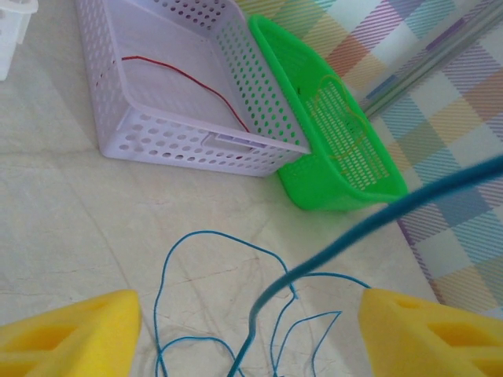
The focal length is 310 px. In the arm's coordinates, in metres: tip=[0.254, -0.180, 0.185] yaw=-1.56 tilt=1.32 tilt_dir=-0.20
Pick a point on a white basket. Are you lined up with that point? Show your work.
White basket: pixel (156, 117)
Where the gripper would land if it went straight down: below the picture
Error right in the picture: about -0.030 m
Error up in the picture: about 0.175 m
Picture right, in the arm's axes = (cos(yaw), sin(yaw)) = (cos(-1.56), sin(-1.56)) = (0.011, -1.000)
Picture up, in the arm's axes = (-sin(yaw), cos(yaw)) = (1.000, 0.011)
Move = error right * picture right + error up * picture up = -0.030 * (0.011, -1.000) + 0.175 * (1.000, 0.011) = (0.175, 0.032) m
Goal = tip + move = (0.254, -0.180) + (0.175, 0.032) = (0.429, -0.148) m
Length of the move = sqrt(0.175^2 + 0.032^2) = 0.178 m
Lined up (within 0.02 m)? 0.178 >= 0.02, so no
